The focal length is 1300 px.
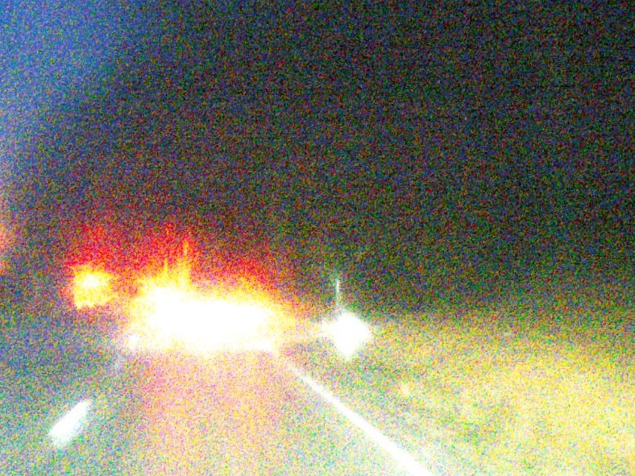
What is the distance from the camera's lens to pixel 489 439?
38.1 ft

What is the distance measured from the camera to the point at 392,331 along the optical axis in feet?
91.9

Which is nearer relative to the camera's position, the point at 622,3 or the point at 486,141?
the point at 622,3

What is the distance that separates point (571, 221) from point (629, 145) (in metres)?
1.75

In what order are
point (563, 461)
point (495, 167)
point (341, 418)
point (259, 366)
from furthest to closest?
point (495, 167), point (259, 366), point (341, 418), point (563, 461)

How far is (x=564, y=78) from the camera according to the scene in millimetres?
24180

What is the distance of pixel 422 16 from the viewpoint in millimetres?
27344

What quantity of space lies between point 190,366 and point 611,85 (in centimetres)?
987

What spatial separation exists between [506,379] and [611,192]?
22.2 feet

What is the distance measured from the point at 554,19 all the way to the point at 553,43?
0.43 meters

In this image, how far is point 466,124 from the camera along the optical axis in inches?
1329

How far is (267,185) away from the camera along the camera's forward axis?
204ft

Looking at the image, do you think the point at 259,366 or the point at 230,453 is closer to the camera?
the point at 230,453

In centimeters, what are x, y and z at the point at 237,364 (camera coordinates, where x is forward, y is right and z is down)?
(2652, -164, 247)

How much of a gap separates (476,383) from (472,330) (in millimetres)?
5255

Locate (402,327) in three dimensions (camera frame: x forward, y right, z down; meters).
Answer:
(29.07, 1.88, 1.90)

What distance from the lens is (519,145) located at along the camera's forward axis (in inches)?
1041

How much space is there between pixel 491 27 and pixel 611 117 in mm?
3697

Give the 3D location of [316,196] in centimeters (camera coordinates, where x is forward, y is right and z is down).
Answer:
(5504, -8, -167)

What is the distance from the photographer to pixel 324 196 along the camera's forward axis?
2150 inches

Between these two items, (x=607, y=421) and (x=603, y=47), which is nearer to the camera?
(x=607, y=421)

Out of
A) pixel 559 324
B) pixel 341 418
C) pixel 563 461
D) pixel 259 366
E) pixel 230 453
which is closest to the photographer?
pixel 563 461

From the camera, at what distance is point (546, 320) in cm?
1954
